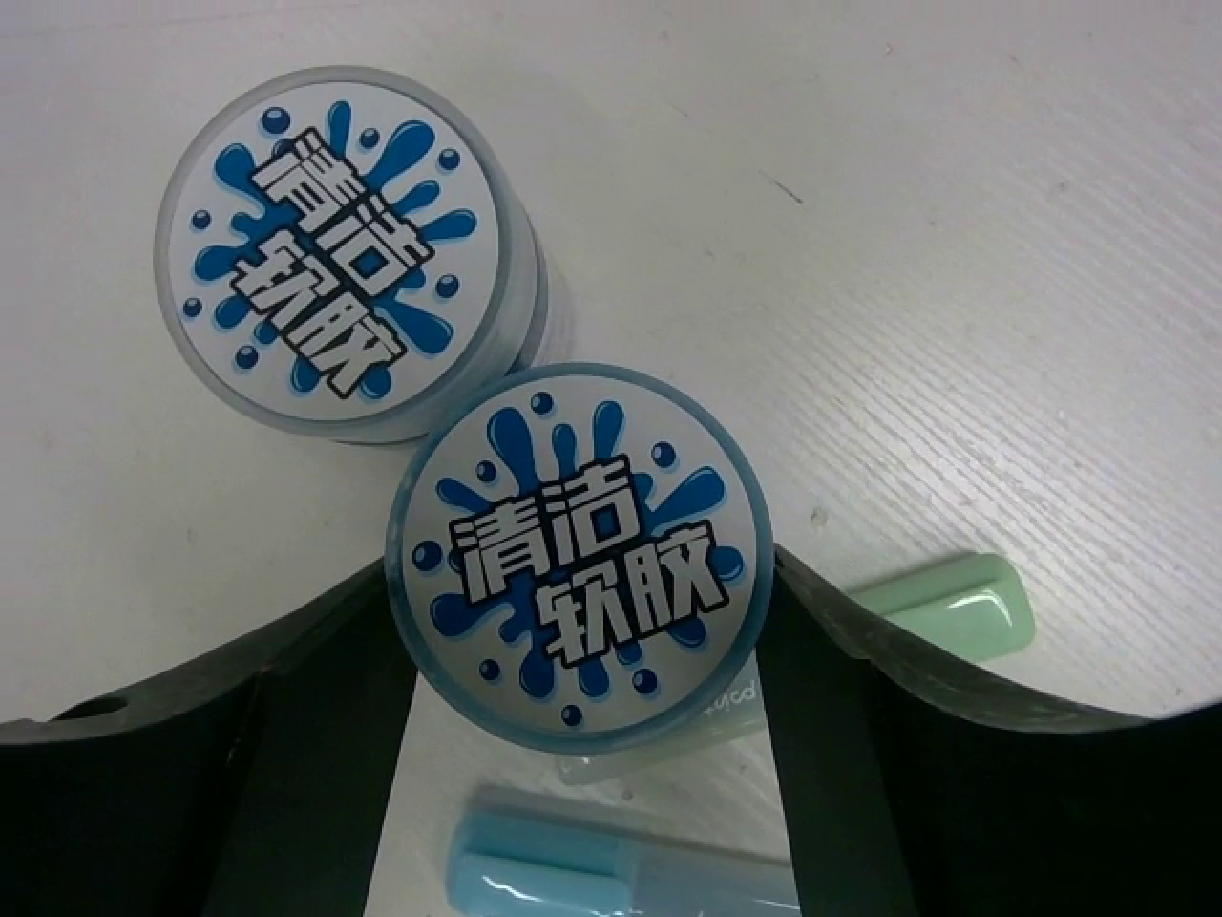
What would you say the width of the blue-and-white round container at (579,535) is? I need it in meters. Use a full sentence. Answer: The blue-and-white round container at (579,535) is roughly 0.063m across.
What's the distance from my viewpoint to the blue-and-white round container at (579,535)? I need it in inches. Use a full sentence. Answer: The z-distance from the camera to the blue-and-white round container at (579,535) is 4.9in.
